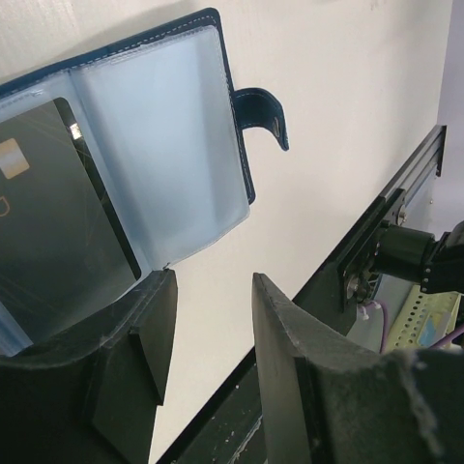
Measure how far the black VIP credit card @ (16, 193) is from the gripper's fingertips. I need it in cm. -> Approx. 7.5 cm.
